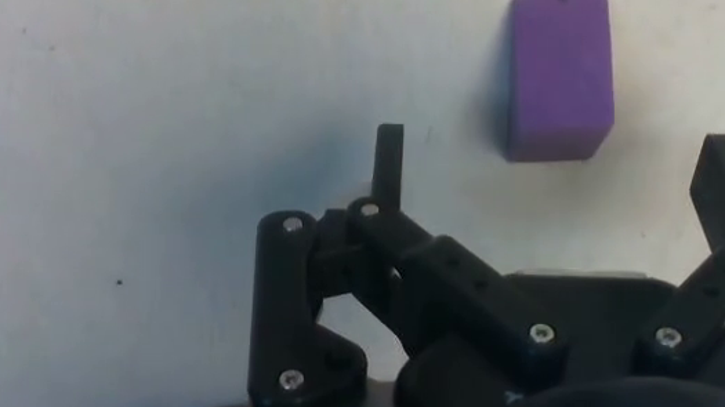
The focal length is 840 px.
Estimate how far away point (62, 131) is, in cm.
28.0
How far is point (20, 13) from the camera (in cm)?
25.5
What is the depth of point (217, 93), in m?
0.272
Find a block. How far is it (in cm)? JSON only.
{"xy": [562, 71], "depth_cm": 24.6}
